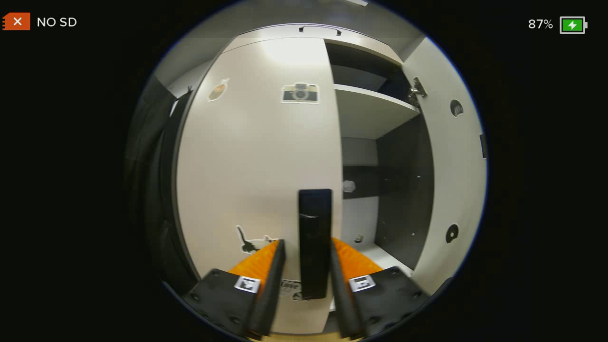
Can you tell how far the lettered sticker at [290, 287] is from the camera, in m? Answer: Approximately 0.136 m.
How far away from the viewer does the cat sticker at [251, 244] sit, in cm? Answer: Approximately 14.1 cm.
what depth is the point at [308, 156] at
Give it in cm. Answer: Approximately 15.2 cm.
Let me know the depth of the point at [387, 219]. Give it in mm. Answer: Approximately 388 mm.
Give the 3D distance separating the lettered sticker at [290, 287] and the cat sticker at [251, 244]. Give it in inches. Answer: Approximately 3.3 in.
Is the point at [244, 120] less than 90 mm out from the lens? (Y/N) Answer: N.
